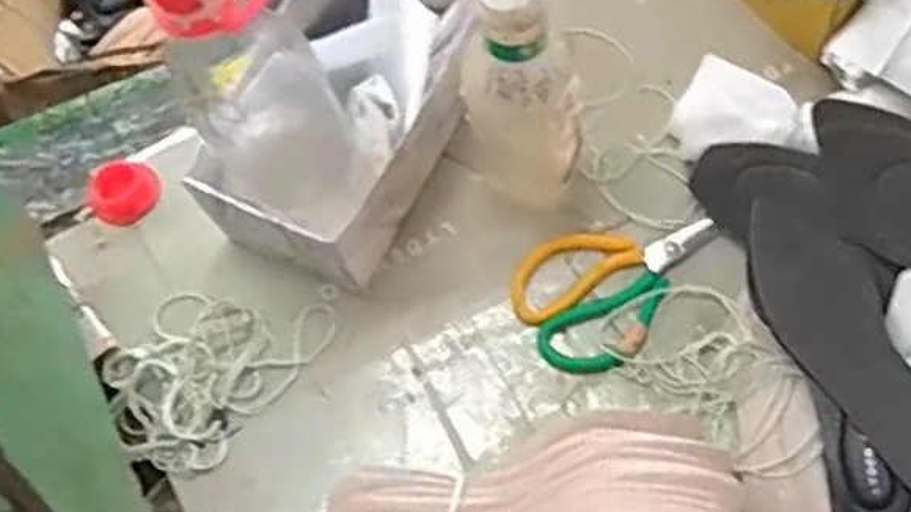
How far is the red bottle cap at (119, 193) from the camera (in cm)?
75.3
